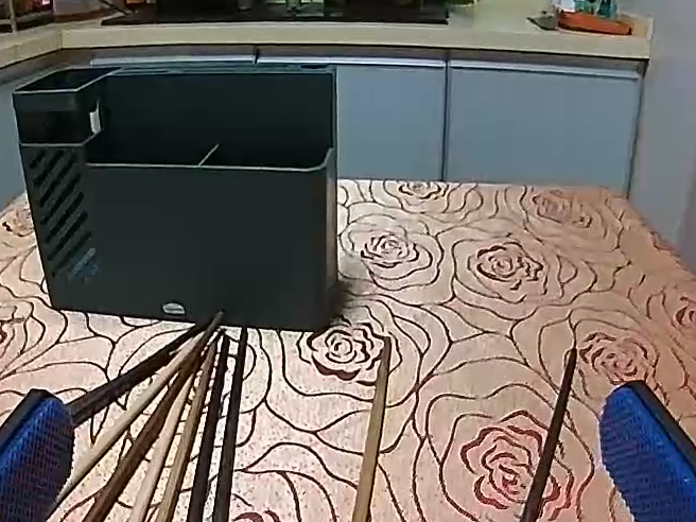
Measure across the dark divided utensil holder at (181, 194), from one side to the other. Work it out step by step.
Actual size ≈ 16.9 cm
Opposite edges: (173, 67), (176, 318)
Size in pixels = sqrt((176 - 173)^2 + (318 - 67)^2) = 251 px
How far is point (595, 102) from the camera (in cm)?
117.6
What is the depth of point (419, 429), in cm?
33.9
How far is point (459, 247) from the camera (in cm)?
54.5
